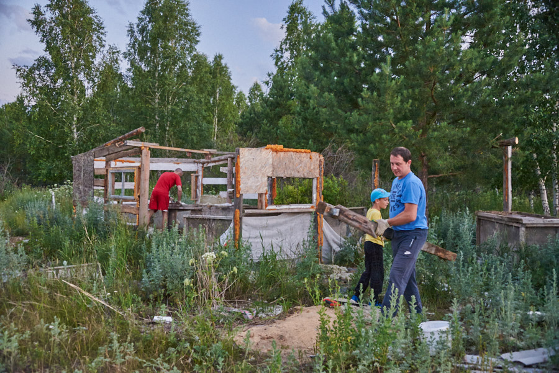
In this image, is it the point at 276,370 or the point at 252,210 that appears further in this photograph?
the point at 252,210

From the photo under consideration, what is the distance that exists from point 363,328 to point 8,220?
11.7m

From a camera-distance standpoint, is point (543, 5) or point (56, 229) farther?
point (56, 229)

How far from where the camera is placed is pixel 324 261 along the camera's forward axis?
838 centimetres

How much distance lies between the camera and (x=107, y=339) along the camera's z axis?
3584 mm

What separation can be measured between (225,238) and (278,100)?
15942 millimetres

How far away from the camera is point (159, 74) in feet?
77.3

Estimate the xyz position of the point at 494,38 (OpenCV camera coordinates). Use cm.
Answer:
(549, -380, 1076)

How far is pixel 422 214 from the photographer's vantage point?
4.07 meters

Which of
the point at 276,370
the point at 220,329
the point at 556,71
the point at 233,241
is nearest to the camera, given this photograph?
the point at 276,370

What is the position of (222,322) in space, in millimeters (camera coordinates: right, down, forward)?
(-586, 1403, 4336)

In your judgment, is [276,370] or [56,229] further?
[56,229]

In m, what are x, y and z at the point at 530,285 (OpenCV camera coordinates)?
(2.49, 0.99, 4.18)

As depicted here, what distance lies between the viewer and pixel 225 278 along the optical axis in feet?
16.7

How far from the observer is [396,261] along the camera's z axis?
404cm

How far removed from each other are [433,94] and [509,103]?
1.82 m

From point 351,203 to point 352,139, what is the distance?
5.55 feet

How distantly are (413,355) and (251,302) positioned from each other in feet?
8.05

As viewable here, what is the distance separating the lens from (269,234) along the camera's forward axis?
7.67 m

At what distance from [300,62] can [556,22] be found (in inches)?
416

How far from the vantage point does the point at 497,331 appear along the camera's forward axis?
3311 millimetres

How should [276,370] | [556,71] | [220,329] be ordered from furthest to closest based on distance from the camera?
[556,71], [220,329], [276,370]

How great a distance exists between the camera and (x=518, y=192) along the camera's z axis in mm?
15039
